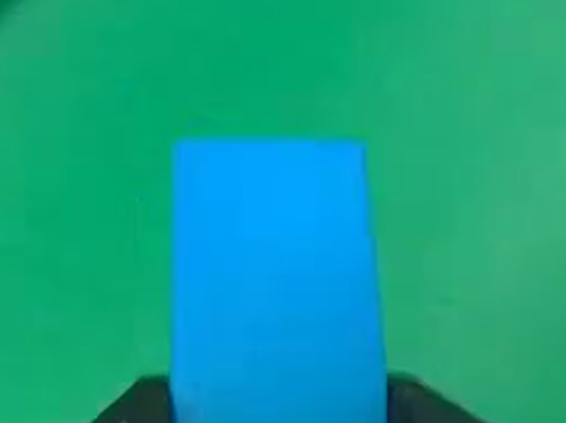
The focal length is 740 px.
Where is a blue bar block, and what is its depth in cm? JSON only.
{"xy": [279, 374], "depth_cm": 10.5}
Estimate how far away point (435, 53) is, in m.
0.25
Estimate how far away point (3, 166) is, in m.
0.26
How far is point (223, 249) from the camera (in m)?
0.11
